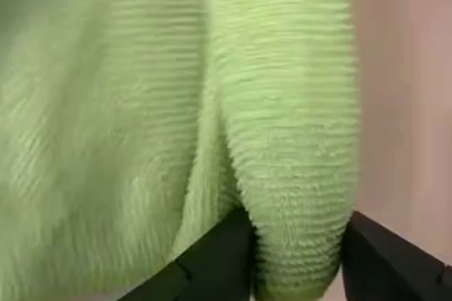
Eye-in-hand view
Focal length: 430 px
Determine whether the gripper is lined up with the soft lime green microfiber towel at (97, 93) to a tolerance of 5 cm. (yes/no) No.
